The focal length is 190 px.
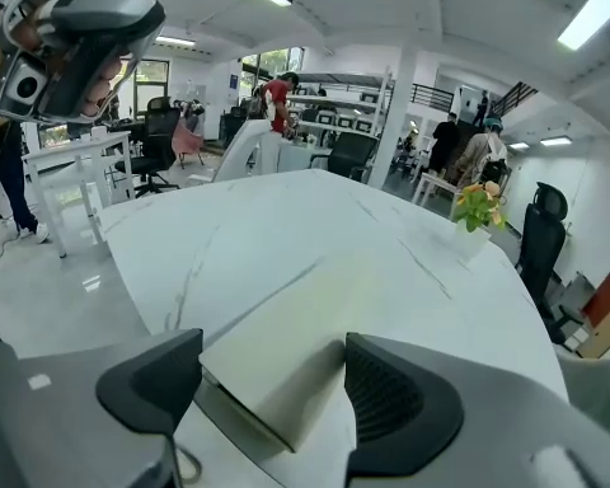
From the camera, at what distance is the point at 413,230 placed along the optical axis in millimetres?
402

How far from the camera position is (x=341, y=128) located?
8.727ft

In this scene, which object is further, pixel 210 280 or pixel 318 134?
pixel 318 134

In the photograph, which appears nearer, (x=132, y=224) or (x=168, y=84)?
(x=132, y=224)

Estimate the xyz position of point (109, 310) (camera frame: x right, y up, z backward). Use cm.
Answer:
(-111.4, -41.2, -74.9)

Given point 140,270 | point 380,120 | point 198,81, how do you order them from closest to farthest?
1. point 140,270
2. point 380,120
3. point 198,81

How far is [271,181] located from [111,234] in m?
0.371

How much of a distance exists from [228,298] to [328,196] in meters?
0.364

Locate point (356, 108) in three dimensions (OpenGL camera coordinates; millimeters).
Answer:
(876, 2101, -2668)

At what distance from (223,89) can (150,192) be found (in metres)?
4.869

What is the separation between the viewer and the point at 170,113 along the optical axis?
1527 mm

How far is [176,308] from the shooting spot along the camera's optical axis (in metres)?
0.131

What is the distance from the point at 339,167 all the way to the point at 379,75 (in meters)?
1.455

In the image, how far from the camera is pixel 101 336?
2.052 feet

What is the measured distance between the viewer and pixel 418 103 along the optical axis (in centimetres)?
618.5

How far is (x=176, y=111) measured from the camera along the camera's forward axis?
1.542 m

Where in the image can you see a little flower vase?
(478,211)

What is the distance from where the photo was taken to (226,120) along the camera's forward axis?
2.979m
